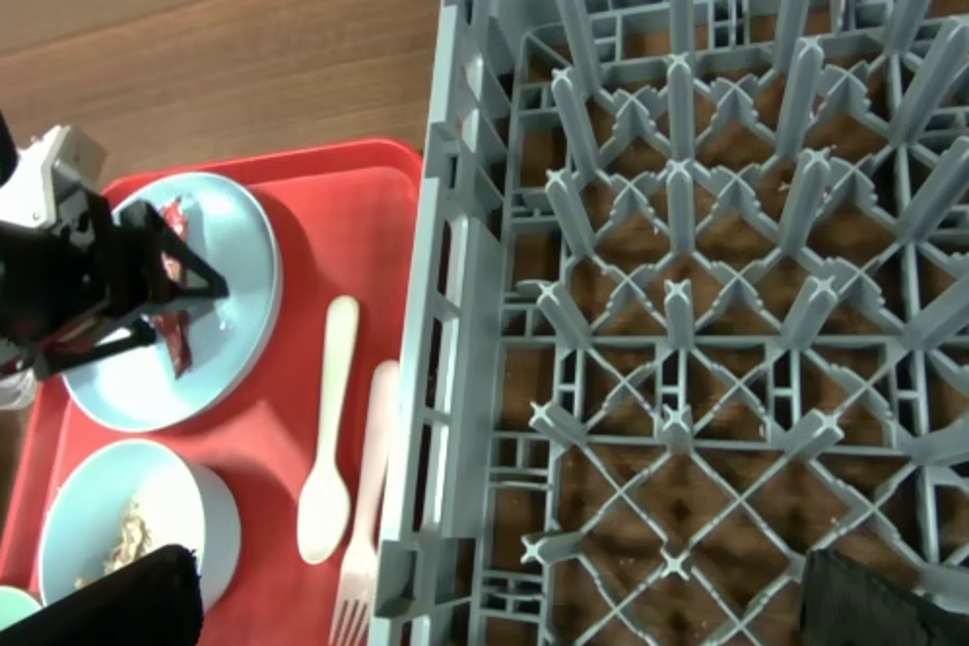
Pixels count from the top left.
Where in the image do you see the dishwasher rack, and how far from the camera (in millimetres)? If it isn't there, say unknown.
x=760, y=291, 321 mm
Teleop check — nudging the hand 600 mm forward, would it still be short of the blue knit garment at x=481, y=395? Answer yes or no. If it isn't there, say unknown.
unknown
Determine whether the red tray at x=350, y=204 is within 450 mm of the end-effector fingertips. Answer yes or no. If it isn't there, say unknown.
yes
